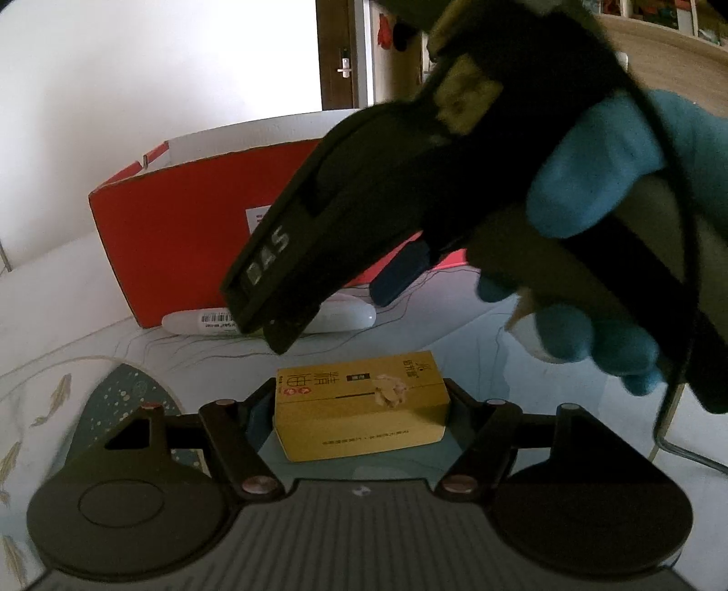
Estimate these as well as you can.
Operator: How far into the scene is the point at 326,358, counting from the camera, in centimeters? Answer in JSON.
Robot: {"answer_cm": 18.4}
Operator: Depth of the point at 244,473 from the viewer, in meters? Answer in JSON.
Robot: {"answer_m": 0.061}
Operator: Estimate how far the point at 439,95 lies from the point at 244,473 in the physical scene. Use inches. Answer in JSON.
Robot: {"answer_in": 3.8}
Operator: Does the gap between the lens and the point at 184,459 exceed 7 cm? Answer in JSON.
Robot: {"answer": true}
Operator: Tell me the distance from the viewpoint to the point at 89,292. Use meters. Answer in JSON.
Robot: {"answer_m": 0.255}
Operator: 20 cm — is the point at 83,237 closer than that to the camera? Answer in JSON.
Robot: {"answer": false}
